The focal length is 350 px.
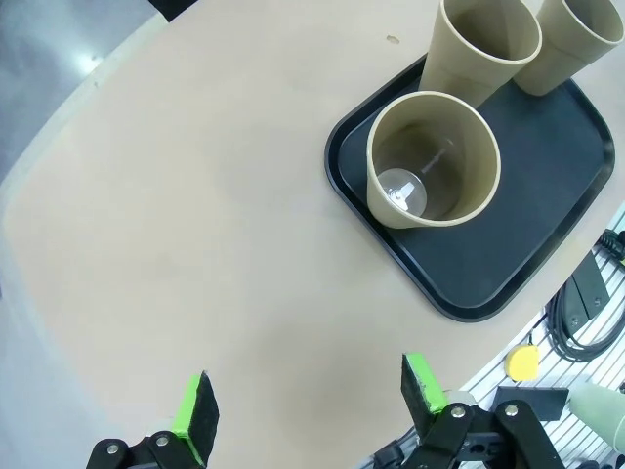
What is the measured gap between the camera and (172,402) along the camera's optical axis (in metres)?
0.38

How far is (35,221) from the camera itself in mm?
399

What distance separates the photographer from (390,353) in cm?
36.0

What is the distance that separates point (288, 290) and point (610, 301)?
0.57m

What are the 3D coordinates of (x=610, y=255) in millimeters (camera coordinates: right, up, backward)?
(525, -27, -467)

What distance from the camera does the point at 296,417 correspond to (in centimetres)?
36.5

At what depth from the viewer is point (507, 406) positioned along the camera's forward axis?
91 millimetres

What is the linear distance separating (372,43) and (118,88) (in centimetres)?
33.3

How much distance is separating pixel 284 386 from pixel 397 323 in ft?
0.46

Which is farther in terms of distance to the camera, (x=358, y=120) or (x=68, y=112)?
(x=68, y=112)

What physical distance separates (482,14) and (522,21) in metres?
0.04

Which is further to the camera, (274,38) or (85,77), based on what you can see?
(85,77)

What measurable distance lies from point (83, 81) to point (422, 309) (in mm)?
1806

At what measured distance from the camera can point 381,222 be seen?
345mm

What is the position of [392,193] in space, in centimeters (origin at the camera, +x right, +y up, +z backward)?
(8.0, 4.7, -35.5)

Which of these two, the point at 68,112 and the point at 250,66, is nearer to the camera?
the point at 250,66

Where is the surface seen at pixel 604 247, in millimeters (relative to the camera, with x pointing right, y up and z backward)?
(501, -13, -462)

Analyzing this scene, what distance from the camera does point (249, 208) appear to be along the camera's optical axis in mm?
375

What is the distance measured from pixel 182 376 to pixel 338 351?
185mm

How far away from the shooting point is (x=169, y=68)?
39.0 cm

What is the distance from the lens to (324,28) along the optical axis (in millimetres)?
376
